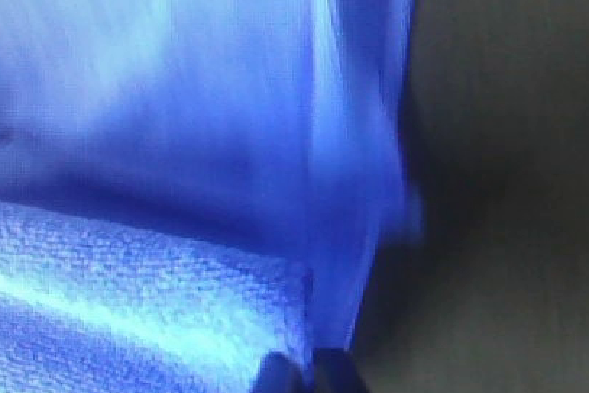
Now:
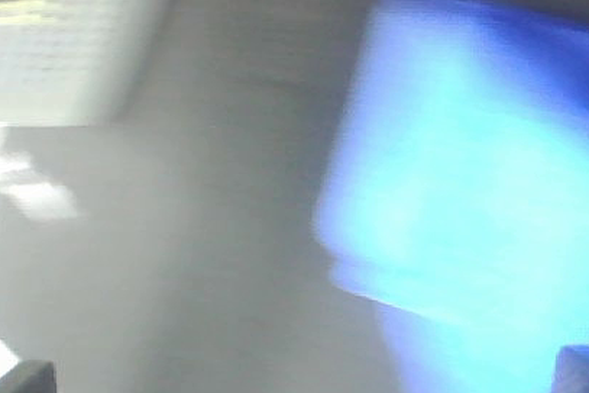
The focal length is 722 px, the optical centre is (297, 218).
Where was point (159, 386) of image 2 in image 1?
out of view
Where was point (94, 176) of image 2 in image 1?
out of view
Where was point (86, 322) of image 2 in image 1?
out of view
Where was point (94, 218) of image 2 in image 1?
out of view
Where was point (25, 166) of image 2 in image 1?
out of view
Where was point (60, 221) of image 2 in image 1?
out of view
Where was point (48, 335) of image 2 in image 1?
out of view
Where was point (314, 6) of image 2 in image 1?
out of view
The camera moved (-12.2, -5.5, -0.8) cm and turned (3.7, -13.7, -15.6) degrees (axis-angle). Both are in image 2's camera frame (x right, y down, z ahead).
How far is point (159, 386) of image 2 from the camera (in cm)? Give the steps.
Same point in image 1: out of view, so can't triangulate
Estimated depth ≈ 46.5 cm
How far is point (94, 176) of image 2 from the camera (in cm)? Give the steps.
Same point in image 1: out of view, so can't triangulate
Estimated depth ≈ 51.4 cm
